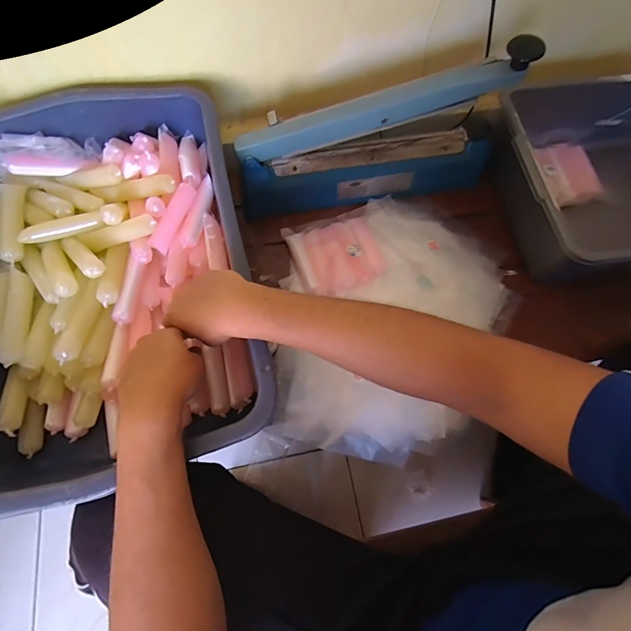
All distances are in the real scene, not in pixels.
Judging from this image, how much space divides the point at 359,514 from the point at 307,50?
81.8 cm

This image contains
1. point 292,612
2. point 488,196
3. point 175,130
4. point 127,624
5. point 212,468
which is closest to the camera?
point 127,624

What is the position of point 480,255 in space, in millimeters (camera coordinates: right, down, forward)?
(267, -97, 577)

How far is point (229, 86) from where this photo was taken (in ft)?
1.82

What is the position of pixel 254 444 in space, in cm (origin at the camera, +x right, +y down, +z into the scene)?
(-12.6, 26.7, 74.1)

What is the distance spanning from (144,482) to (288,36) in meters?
0.59

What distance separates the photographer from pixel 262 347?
0.37 meters

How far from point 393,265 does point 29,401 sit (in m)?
0.52

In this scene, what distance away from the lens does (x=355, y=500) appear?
721mm

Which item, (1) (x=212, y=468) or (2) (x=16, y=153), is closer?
(1) (x=212, y=468)

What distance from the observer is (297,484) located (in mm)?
732

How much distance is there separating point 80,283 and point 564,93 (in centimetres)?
79.6

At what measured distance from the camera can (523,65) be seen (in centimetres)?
45.9

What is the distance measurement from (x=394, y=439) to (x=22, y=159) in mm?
643

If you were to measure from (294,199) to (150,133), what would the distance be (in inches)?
9.24

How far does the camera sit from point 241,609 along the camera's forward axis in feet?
1.07

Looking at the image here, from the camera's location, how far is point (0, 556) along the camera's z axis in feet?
2.20

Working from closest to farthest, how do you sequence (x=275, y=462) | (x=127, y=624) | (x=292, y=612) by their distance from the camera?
(x=127, y=624) < (x=292, y=612) < (x=275, y=462)

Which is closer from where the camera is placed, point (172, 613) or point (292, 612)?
point (172, 613)

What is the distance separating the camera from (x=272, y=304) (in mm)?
332

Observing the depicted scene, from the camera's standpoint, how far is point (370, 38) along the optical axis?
0.55 meters

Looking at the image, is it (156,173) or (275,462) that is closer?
(156,173)

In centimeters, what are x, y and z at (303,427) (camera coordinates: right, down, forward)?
(-1.7, 15.0, 47.7)
